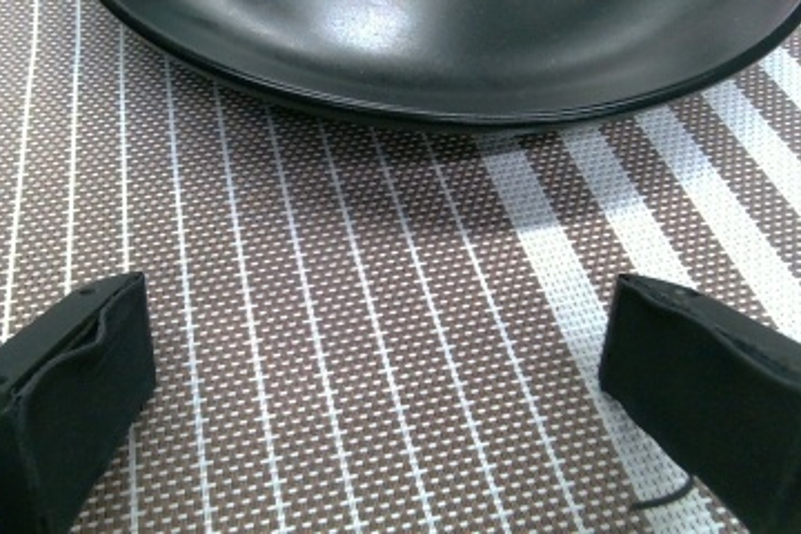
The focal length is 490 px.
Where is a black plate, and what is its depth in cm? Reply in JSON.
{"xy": [466, 63], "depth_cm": 13.2}
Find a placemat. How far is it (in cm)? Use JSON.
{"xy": [381, 265], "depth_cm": 10.9}
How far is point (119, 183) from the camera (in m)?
0.119
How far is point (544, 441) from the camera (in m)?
0.091
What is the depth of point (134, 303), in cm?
8.0
